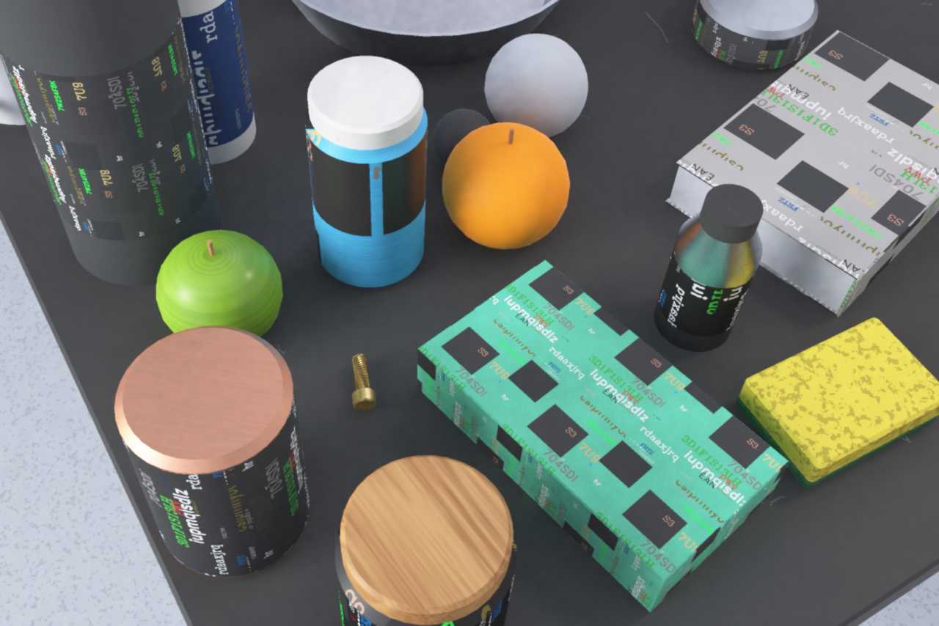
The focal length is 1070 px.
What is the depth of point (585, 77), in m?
0.677
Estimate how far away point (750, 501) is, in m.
0.517
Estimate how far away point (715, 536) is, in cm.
50.8
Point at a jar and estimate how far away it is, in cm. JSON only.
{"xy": [367, 169], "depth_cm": 54.3}
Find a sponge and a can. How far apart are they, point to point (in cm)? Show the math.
Sponge: pixel (841, 401), depth ≈ 56.5 cm
Can: pixel (754, 31), depth ≈ 73.6 cm
Difference in the image plane ≈ 24.1 cm
Depth difference = 73.6 - 56.5 = 17.1 cm
Distance = √(difference in the image plane² + depth difference²) = √(24.1² + 17.1²) = 29.6 cm
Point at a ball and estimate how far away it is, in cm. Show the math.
Pixel: (537, 83)
Edges: (488, 68), (586, 97)
Size in pixels = √((586 - 488)² + (97 - 68)²) = 102 px
Physical size ≈ 6.4 cm
Depth = focal length · physical size / size in pixels = 1070 · 6.4 / 102 = 67.1 cm
